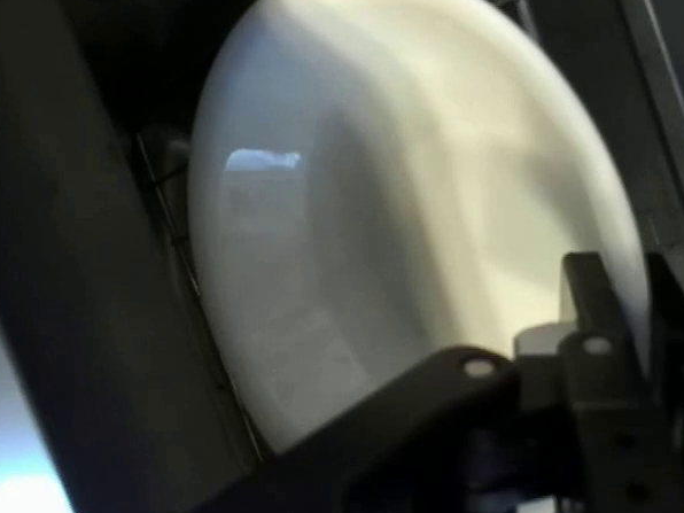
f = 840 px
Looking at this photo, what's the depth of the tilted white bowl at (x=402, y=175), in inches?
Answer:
Somewhere near 8.0 in.
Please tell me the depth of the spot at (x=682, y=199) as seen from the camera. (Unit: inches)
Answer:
Its depth is about 8.4 in.
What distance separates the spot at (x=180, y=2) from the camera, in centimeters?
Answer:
It's about 21.3 cm away.
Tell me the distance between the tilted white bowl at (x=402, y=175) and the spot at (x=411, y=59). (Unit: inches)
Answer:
It's about 1.3 in.
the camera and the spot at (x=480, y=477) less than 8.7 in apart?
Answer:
yes
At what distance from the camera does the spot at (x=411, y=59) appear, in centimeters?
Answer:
Somewhere near 17.7 cm.
